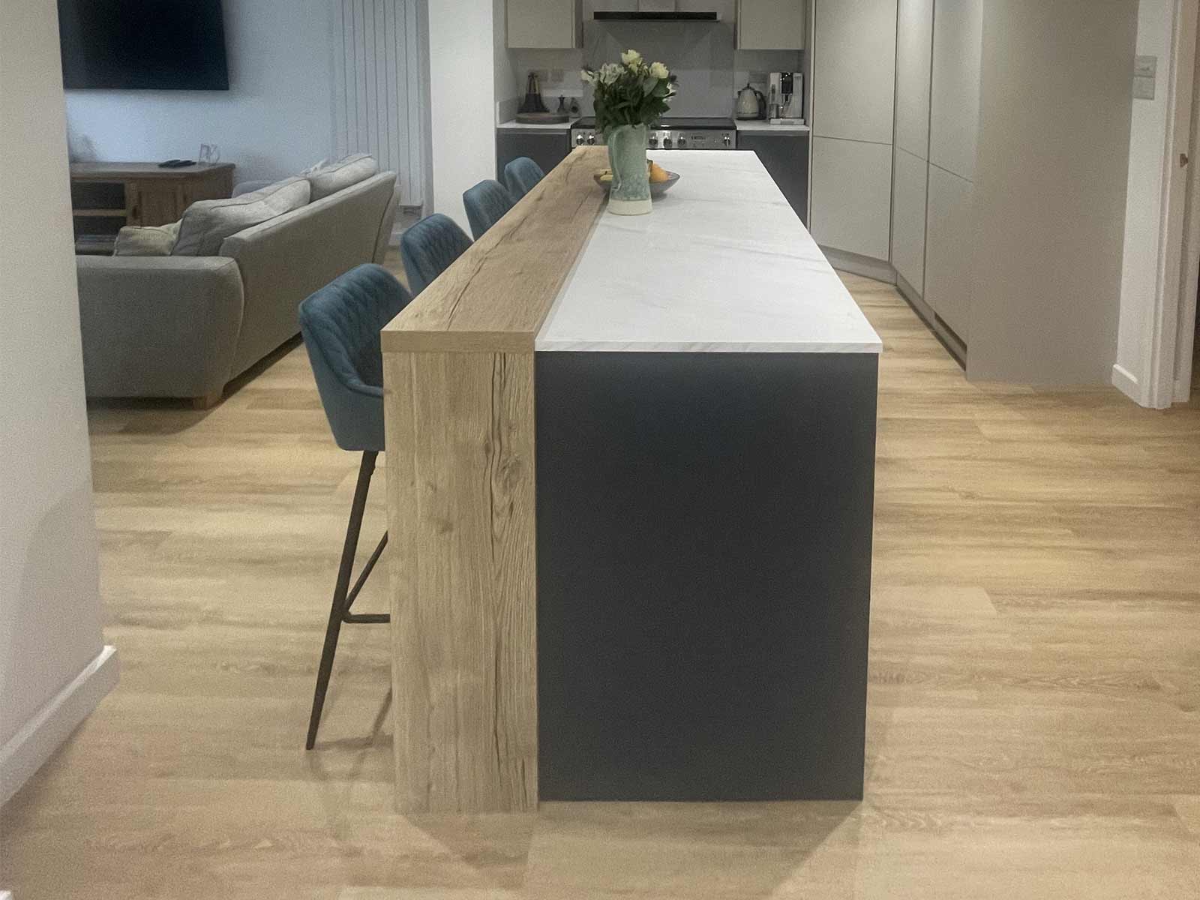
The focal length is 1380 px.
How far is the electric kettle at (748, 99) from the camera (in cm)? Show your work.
Edges: (748, 83), (748, 120)
True size ≈ 23.2 cm
Apparent size = 120 − 83 = 37 px
Distance = focal length × true size ÷ apparent size = 1380 × 23.2 ÷ 37 = 865.3 cm
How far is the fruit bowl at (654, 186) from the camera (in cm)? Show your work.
Edges: (594, 178), (679, 178)
True size ≈ 27.2 cm
Apparent size = 679 − 594 = 85 px
Distance = focal length × true size ÷ apparent size = 1380 × 27.2 ÷ 85 = 441.6 cm
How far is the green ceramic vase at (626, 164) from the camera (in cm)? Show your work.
Edges: (628, 124), (629, 215)
True size ≈ 25.9 cm
Apparent size = √((629 − 628)² + (215 − 124)²) = 91 px
Distance = focal length × true size ÷ apparent size = 1380 × 25.9 ÷ 91 = 392.8 cm
